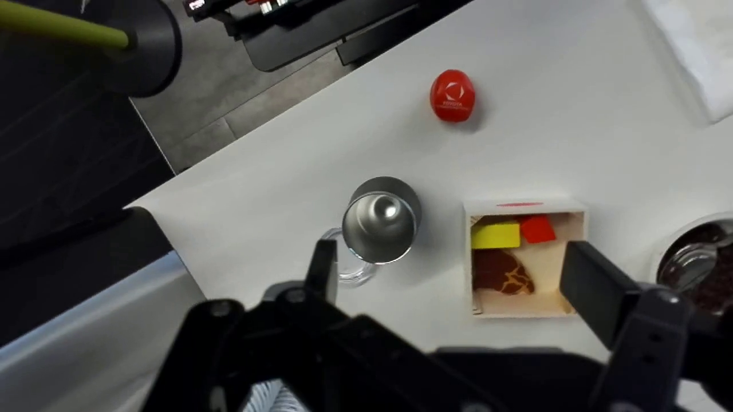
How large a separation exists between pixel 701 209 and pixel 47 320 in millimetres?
742

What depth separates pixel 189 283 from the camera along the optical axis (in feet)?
2.00

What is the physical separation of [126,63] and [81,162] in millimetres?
541

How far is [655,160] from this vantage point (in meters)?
0.50

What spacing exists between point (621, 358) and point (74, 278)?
550 millimetres

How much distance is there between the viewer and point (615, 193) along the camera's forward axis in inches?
20.11

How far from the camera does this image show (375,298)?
581 mm

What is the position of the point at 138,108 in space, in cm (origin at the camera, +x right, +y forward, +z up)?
(-86.1, 157.5, 37.3)

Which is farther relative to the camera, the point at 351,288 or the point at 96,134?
the point at 96,134

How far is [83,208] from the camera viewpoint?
169.9 cm

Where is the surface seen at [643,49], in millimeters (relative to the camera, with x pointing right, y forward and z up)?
(309, 473, 178)

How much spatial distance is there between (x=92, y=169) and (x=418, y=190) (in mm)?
1604

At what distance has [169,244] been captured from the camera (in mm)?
609

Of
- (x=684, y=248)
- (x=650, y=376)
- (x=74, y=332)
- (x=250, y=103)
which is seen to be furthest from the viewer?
(x=250, y=103)

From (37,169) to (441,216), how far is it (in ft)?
5.98

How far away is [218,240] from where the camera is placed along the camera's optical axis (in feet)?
1.95

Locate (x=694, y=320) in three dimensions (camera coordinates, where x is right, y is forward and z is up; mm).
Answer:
(85, 110, -29)

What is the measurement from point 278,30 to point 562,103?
37.1 cm

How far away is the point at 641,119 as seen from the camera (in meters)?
0.49

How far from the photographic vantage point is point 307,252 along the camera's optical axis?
578 millimetres

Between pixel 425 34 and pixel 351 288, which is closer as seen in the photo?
pixel 425 34

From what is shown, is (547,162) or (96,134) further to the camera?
(96,134)

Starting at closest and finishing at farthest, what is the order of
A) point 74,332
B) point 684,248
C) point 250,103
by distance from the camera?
point 74,332
point 684,248
point 250,103
